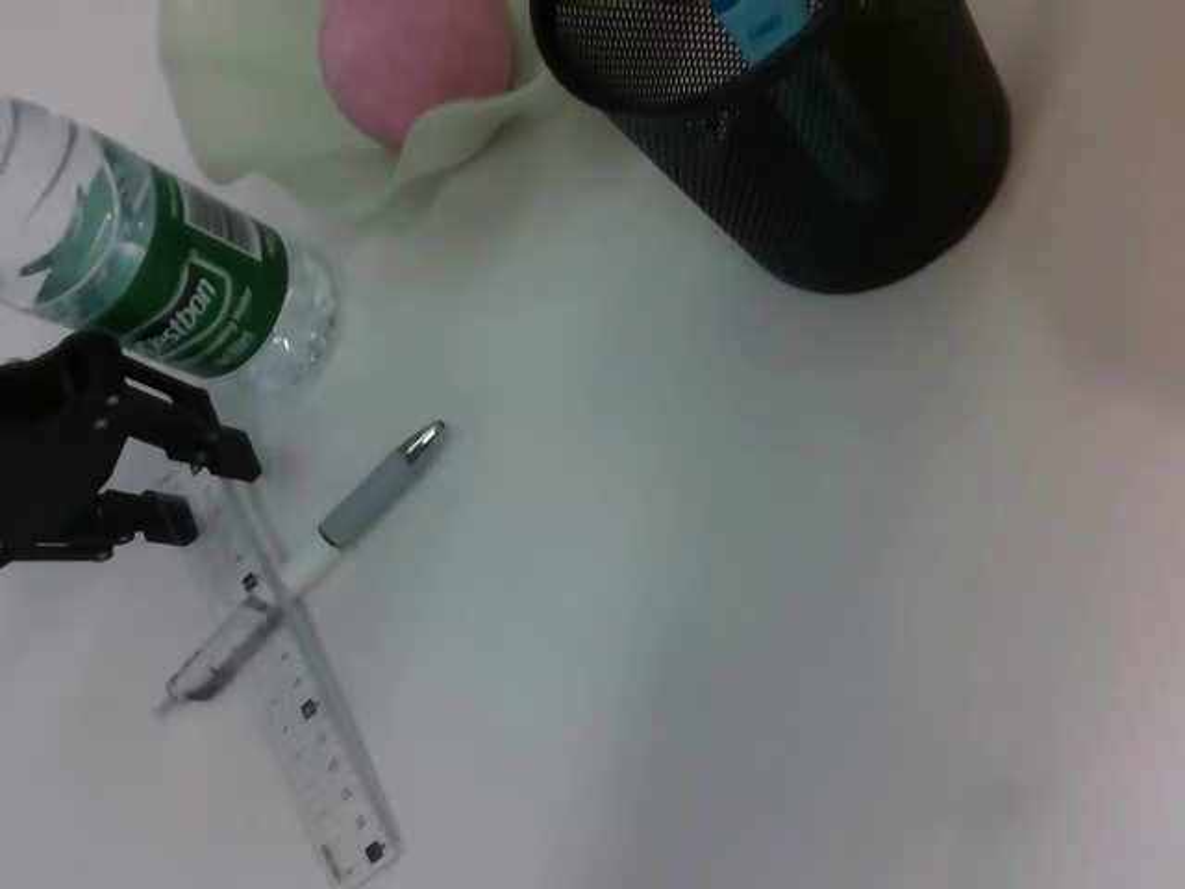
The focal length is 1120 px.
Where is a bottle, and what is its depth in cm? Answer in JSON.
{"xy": [117, 249], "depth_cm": 33.6}
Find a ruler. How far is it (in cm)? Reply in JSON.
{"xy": [310, 730], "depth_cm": 36.7}
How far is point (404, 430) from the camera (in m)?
0.38
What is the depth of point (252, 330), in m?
0.38
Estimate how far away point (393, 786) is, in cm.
34.3
